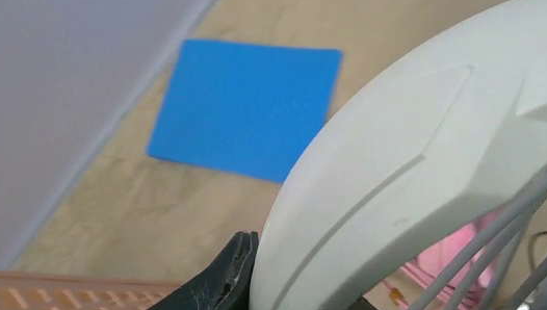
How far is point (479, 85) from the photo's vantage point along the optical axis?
0.066 m

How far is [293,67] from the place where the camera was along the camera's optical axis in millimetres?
520

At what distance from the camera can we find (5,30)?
0.509 meters

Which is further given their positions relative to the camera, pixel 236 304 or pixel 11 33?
pixel 11 33

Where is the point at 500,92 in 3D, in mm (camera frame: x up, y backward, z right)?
(9, -64, 33)

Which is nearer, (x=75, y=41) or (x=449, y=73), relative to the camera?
(x=449, y=73)

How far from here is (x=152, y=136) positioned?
578 millimetres

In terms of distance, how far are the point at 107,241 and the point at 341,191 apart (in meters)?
0.572

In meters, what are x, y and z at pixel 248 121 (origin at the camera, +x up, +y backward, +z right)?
(0.039, -0.526, -0.028)

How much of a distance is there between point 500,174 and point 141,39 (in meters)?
0.614

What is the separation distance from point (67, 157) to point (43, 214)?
9.4 cm

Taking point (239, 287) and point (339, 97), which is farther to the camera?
point (339, 97)

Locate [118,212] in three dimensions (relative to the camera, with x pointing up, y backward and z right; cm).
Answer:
(-7.6, -59.5, -20.2)

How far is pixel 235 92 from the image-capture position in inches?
21.43

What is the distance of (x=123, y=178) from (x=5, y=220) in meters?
0.193

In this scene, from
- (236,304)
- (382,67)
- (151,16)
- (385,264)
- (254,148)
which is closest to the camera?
(385,264)

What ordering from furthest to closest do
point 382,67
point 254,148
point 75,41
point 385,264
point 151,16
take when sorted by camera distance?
point 151,16 > point 75,41 > point 254,148 > point 382,67 > point 385,264

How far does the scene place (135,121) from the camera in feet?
2.061

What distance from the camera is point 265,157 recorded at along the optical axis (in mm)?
502

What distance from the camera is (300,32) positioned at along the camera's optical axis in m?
0.536

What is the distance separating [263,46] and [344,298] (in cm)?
50.1

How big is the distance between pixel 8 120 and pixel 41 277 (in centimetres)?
31.3

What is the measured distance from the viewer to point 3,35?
0.511 metres
